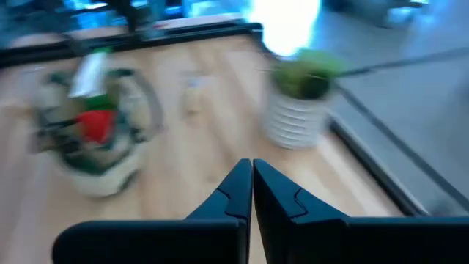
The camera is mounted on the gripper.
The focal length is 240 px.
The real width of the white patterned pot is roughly 11.8 cm.
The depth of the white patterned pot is 41.2 cm.
